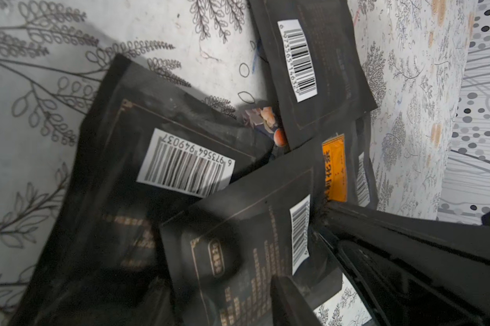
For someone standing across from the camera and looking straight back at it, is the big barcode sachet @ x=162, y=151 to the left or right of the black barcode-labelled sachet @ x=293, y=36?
Right.
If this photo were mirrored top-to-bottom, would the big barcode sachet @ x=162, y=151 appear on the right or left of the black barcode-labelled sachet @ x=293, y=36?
Left.
